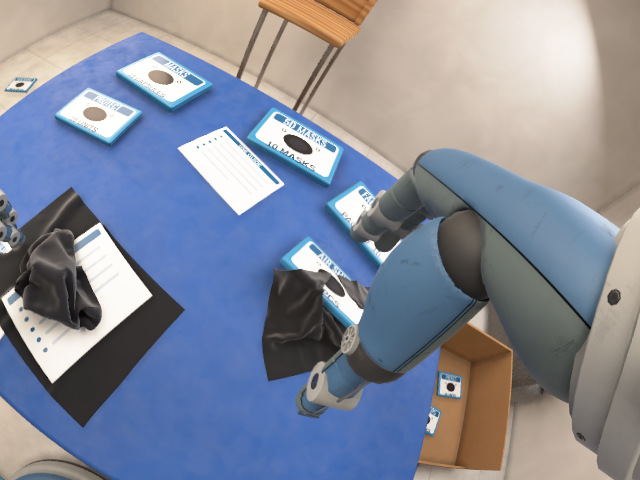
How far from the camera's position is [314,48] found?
1.765m

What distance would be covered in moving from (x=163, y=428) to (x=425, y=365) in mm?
569

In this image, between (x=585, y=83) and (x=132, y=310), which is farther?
(x=585, y=83)

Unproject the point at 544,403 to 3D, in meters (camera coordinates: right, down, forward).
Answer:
(1.615, 1.176, 1.492)

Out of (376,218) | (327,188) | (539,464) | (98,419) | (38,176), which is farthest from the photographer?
(539,464)

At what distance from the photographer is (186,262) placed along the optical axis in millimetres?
503

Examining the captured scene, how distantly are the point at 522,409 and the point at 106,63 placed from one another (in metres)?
2.976

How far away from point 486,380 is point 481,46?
2.049 m

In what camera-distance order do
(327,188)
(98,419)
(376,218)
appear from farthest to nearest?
(327,188), (98,419), (376,218)

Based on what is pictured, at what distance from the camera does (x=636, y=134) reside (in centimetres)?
120.3

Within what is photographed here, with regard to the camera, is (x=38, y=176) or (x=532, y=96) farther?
(x=532, y=96)

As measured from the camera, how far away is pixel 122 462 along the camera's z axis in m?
0.294

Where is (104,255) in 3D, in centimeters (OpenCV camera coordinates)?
(-37.1, 2.7, 42.2)

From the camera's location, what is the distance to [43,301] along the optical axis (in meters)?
0.302

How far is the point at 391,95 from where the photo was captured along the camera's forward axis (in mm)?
1870

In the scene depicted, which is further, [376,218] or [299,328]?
[299,328]

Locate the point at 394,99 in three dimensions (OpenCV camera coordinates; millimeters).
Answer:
(520, -981, 1885)

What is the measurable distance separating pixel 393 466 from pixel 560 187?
2411 mm

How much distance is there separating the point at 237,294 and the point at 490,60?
6.408ft

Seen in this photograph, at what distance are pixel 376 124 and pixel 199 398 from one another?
2103 mm

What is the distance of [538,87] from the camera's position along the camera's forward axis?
4.610 feet

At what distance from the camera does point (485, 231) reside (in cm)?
9.6

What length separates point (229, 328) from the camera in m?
0.486
